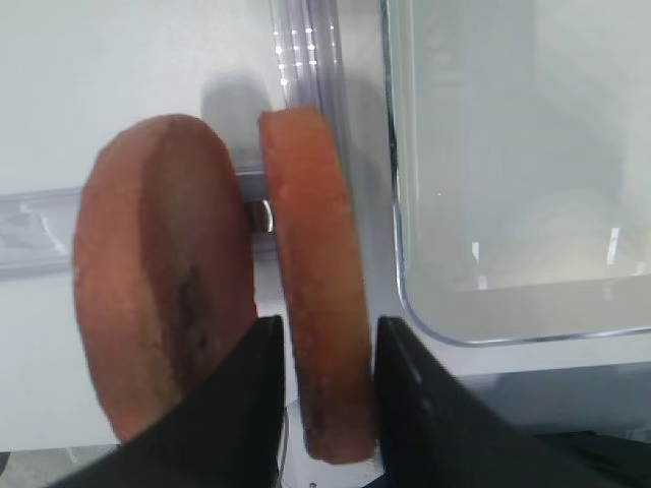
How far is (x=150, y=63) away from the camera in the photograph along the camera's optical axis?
17.3 centimetres

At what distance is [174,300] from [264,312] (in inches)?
4.29

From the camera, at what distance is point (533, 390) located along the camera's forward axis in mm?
494

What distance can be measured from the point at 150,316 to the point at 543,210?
0.503ft

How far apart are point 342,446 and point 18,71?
0.165 m

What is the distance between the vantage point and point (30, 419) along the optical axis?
23.6cm

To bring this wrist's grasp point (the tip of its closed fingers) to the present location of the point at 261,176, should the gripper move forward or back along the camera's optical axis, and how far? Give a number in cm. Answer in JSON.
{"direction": "forward", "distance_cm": 6.6}

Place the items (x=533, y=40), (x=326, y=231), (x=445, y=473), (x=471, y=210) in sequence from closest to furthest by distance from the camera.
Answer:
(x=445, y=473) → (x=326, y=231) → (x=533, y=40) → (x=471, y=210)

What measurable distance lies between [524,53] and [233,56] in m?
0.099

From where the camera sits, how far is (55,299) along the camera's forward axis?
8.26 inches

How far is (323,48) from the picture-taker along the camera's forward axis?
169 mm

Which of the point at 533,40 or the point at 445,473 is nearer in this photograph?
the point at 445,473

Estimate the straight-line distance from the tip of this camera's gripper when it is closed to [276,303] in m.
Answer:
0.094

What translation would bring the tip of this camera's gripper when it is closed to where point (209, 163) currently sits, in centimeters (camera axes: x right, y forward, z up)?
(-3.5, 2.3, 4.5)

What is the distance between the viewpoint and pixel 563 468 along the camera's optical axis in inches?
2.41

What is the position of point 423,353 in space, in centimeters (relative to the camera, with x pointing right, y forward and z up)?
(1.9, 9.7, -2.6)

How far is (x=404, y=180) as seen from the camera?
0.185m

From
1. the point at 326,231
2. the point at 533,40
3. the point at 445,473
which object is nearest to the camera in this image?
the point at 445,473

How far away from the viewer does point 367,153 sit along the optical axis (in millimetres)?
184

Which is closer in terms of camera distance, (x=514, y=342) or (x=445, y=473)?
(x=445, y=473)

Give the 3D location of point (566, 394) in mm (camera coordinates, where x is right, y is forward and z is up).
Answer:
(235, 493, -170)

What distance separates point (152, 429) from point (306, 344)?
3.5 cm

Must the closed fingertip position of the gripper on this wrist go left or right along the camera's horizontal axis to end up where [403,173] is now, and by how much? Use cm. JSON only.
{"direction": "right", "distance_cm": 2.7}

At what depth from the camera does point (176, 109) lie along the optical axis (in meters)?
0.179

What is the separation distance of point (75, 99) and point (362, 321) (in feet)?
0.459

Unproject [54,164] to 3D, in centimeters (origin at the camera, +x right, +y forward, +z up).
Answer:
(-10.2, 18.7, 2.1)
